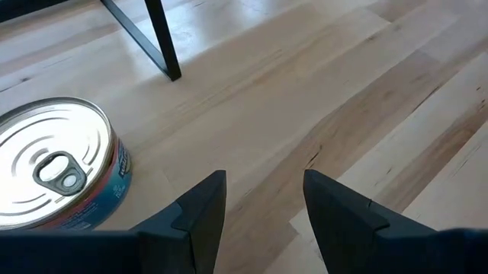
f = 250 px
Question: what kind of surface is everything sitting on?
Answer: it's a light wooden surface with planks of different shades.

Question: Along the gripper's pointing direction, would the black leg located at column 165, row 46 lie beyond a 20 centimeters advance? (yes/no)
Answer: no

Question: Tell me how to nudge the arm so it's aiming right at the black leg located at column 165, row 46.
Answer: 7.6 centimeters to the left, 5.8 centimeters up

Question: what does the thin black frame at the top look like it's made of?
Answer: it looks like it's made of black metal.

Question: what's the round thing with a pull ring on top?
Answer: a tin can

